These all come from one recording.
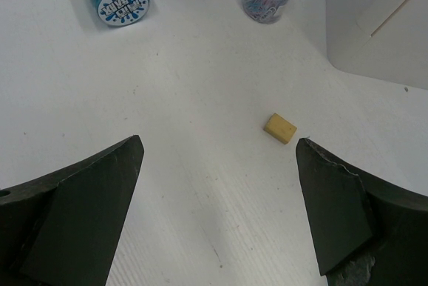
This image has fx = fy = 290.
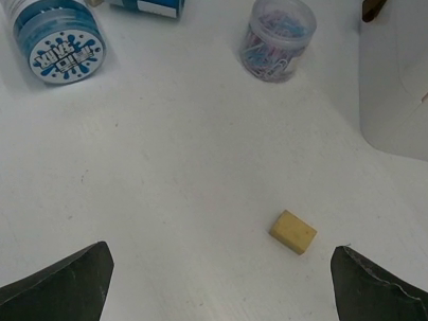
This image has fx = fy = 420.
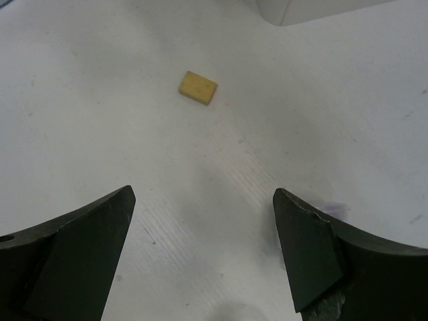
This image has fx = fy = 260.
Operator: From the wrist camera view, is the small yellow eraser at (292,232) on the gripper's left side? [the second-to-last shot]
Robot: no
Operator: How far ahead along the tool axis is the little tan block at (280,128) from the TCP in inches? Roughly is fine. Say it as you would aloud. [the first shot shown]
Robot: five inches
